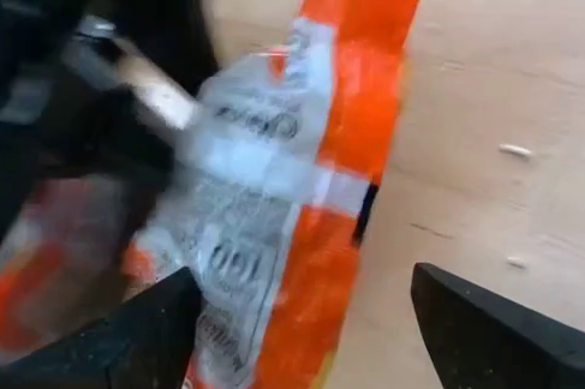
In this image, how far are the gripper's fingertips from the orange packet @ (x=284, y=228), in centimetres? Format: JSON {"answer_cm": 3.2}
